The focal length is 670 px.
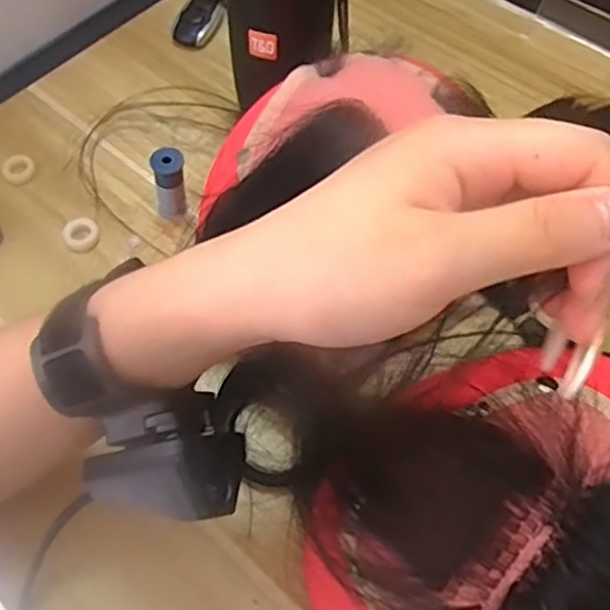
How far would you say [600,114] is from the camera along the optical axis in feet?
1.778

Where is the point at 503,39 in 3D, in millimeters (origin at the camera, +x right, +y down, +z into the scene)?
(172, -233, 586)

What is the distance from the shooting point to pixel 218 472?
24.6 centimetres

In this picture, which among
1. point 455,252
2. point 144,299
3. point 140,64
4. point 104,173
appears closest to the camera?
point 455,252

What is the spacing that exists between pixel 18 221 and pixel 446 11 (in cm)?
41.5

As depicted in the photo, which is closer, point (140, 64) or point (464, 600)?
point (464, 600)

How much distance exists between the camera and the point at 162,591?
347mm

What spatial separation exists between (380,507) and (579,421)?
0.086m

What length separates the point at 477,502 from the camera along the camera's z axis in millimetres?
272

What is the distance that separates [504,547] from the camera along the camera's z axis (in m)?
0.263

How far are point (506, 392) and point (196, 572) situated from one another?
18.5 cm

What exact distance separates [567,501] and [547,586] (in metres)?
0.031

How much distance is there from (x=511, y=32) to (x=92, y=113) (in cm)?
37.0

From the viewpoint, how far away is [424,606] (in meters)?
0.266

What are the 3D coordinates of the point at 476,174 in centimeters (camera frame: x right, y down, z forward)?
(4.7, -3.6, 18.6)

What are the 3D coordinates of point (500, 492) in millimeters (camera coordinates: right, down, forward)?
(75, 72, 270)

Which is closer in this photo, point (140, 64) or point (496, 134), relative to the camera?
point (496, 134)

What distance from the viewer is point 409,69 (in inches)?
14.83

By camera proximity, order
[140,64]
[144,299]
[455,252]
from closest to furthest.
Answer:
1. [455,252]
2. [144,299]
3. [140,64]

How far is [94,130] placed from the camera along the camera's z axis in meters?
0.496

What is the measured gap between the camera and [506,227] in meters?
0.175

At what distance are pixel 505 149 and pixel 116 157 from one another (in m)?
0.367

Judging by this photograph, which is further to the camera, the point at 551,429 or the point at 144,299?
the point at 551,429
